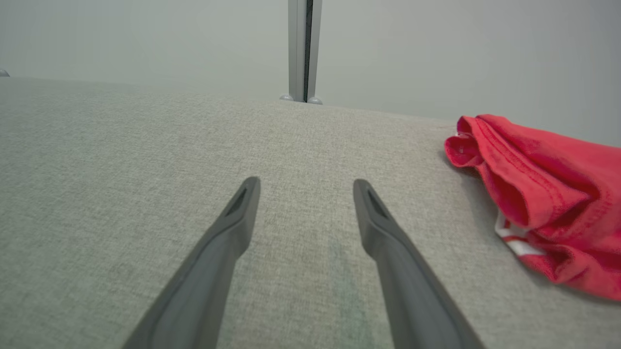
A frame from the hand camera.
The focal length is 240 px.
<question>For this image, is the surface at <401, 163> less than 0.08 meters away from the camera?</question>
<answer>Nope.</answer>
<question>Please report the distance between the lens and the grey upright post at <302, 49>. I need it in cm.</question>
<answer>51.2</answer>
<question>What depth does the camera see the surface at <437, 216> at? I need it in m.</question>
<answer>0.148</answer>
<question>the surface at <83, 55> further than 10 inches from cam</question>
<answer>Yep.</answer>
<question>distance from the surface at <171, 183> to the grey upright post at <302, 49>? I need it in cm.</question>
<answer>45.5</answer>
